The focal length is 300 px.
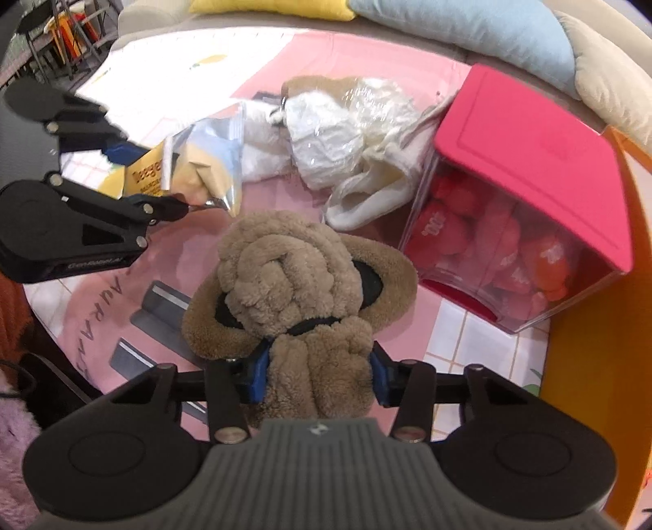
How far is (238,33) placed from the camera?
416 mm

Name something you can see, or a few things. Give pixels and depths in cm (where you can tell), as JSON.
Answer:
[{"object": "red-lidded clear box", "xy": [526, 163]}, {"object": "brown plush earmuff", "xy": [302, 281], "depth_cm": 12.9}]

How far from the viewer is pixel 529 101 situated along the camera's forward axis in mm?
132

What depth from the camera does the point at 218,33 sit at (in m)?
0.427

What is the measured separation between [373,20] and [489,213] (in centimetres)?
49.2

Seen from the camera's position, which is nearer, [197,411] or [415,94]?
[197,411]

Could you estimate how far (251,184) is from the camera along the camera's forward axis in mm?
257

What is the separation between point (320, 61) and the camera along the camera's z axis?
347mm

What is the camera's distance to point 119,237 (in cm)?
12.1

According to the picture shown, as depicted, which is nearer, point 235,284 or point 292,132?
point 235,284

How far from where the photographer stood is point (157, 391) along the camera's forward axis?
0.228 ft

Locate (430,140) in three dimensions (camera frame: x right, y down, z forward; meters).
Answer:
(0.062, -0.076, 0.155)

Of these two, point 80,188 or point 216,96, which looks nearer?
point 80,188

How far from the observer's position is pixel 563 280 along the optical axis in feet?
0.425

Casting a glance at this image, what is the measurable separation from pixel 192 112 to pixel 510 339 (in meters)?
0.405

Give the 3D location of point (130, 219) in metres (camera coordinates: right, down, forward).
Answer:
(-0.097, -0.028, 0.133)

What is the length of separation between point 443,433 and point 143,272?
258mm

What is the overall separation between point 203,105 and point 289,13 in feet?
1.103
